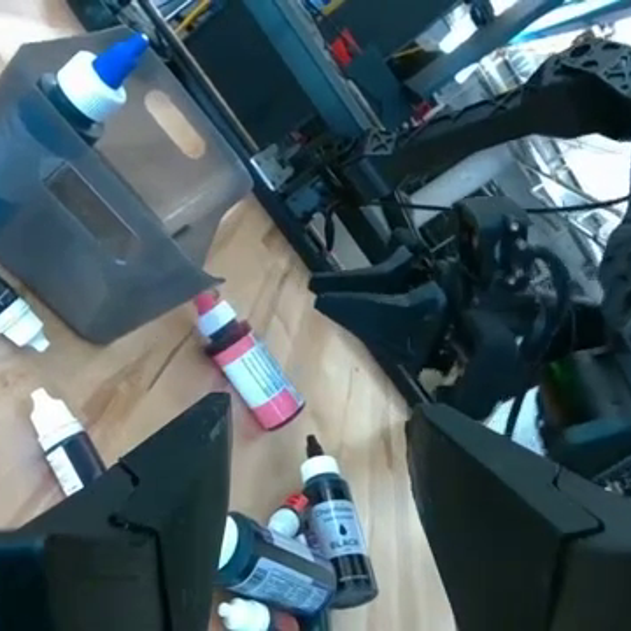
The in-plane displacement between the gripper axis and the white cap at (90, 95) amounts to 7.6 cm to the left and 6.2 cm up.
In the wrist view, the vertical jog that puts the tool tip in line with the small dark food coloring bottle at (270, 568) is 12.0 cm down.
Seen from the camera, the white cap at (90, 95) lies at a depth of 20.4 cm.
The forward distance from the fingertips along the gripper's axis to the small dark food coloring bottle at (270, 568) is 8.8 cm.
The left-right offset of the small dark food coloring bottle at (270, 568) with respect to the end effector is 1.1 cm to the left.
